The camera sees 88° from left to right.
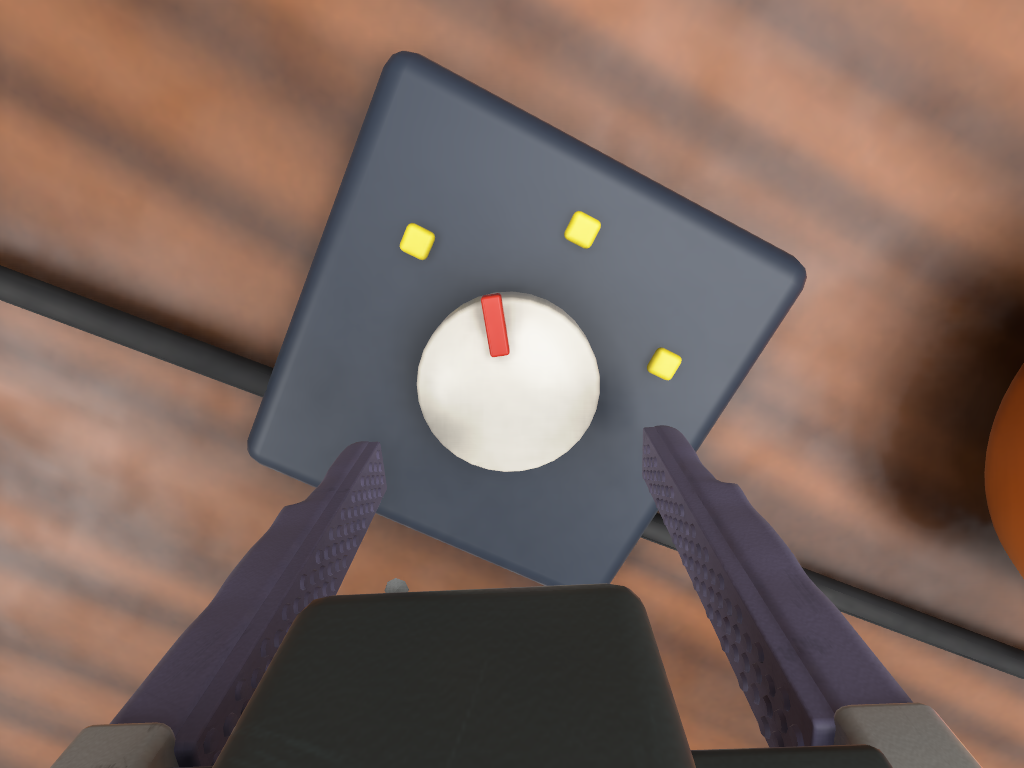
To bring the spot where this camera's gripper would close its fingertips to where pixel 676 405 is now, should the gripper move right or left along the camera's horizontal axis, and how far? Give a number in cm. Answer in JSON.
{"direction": "right", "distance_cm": 6.0}

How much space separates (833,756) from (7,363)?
11.34 inches

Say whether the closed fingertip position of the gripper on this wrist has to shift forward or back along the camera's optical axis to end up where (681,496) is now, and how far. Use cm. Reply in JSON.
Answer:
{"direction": "back", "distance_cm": 4.3}

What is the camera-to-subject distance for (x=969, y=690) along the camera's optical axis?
25.4 centimetres

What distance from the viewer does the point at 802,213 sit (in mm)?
191

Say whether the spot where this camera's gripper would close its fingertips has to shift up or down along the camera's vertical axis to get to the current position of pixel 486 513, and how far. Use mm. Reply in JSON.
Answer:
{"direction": "down", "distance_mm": 28}

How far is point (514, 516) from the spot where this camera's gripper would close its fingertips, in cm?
5.2

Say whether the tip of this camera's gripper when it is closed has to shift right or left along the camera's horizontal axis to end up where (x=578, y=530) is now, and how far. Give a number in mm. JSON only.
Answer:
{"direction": "right", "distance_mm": 26}

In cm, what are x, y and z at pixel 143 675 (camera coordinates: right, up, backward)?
(-18.1, -14.3, -26.2)

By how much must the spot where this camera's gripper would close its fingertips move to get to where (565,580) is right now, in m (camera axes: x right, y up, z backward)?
(0.022, -0.057, -0.052)

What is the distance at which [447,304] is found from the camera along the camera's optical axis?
185mm

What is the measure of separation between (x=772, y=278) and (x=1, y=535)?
338mm

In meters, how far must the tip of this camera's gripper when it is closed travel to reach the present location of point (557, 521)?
0.06

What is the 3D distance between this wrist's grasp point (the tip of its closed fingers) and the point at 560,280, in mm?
63

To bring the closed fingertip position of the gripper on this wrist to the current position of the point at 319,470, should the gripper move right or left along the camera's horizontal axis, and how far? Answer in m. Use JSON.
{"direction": "left", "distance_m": 0.074}

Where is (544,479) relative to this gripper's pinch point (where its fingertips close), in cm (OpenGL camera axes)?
(1.2, -1.3, -3.8)

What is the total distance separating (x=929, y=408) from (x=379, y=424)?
0.709 feet

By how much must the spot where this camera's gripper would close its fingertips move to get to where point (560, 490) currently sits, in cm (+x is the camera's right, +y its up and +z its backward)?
(1.9, -1.8, -3.9)

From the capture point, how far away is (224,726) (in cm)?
7.8

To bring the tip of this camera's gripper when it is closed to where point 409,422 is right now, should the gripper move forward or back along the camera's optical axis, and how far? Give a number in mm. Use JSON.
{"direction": "forward", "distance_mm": 32}
